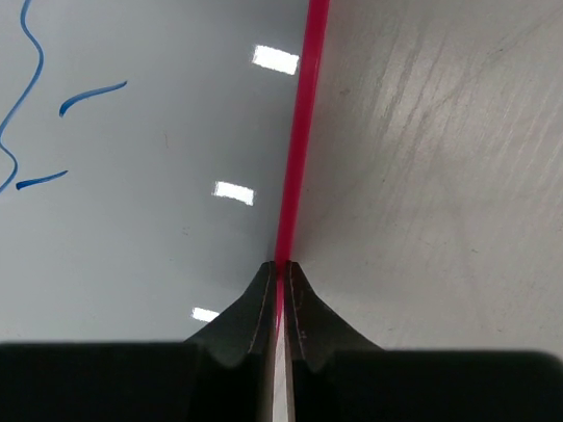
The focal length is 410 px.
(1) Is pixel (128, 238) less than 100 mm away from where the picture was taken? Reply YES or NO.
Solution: NO
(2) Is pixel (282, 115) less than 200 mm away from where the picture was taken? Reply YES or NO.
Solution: YES
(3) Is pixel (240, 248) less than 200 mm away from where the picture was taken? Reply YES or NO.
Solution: YES
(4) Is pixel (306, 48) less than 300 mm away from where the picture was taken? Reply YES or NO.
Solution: YES
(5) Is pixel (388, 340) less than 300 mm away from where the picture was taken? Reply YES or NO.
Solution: YES
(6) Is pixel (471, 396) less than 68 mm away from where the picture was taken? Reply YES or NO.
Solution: YES
